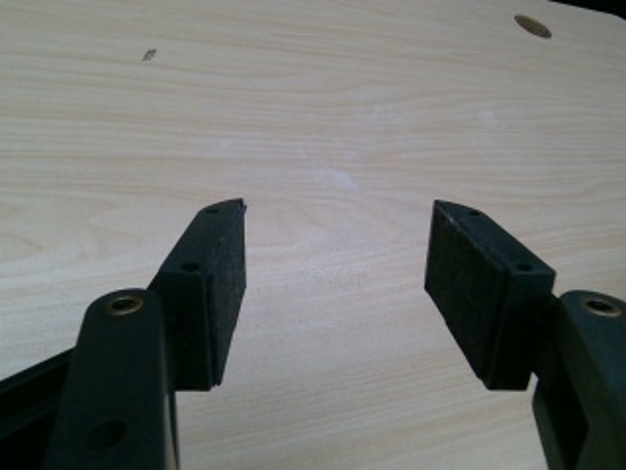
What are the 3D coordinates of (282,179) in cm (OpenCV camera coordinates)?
(-1.7, -3.2, 24.3)

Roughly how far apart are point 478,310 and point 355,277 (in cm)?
13.1

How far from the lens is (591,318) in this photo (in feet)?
0.23

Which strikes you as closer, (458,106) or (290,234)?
(290,234)

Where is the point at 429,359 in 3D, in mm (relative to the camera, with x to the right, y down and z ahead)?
(56, 59, 203)

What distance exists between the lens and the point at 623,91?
46.8 centimetres

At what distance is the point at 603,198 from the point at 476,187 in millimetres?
119

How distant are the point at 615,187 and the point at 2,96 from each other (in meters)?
0.43

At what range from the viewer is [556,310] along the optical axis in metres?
0.08

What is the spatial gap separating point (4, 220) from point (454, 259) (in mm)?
188

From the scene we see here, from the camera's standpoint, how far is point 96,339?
0.06m

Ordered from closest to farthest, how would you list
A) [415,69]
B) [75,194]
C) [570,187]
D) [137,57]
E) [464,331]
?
[464,331], [75,194], [137,57], [570,187], [415,69]

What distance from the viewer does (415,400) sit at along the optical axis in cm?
18.9

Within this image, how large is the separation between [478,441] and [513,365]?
0.410 ft

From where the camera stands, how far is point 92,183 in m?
0.21

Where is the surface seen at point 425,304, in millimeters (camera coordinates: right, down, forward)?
(58, 36, 221)

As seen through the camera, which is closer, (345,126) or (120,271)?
(120,271)

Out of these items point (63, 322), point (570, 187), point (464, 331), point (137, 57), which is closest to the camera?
point (464, 331)

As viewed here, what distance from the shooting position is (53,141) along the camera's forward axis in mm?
214

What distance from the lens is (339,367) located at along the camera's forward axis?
188 mm

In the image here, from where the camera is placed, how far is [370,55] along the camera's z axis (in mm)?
353

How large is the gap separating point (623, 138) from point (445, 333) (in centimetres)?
32.5
